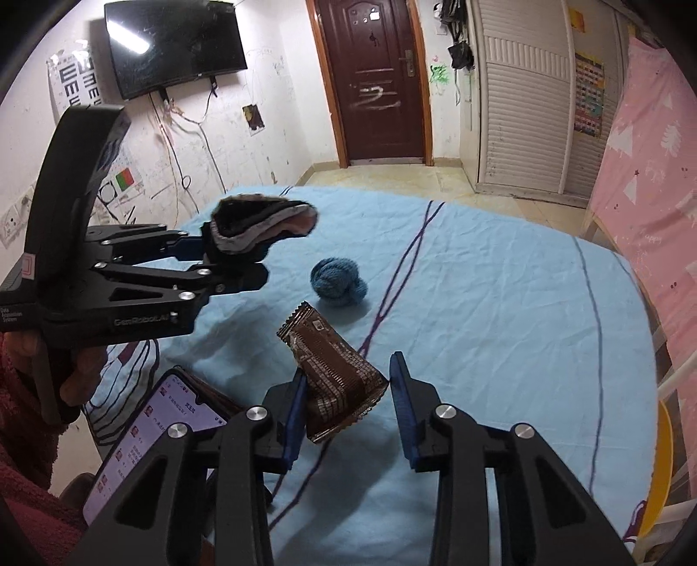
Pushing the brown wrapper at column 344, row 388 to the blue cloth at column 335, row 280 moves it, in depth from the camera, farther
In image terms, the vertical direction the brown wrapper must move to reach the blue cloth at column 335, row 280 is up.
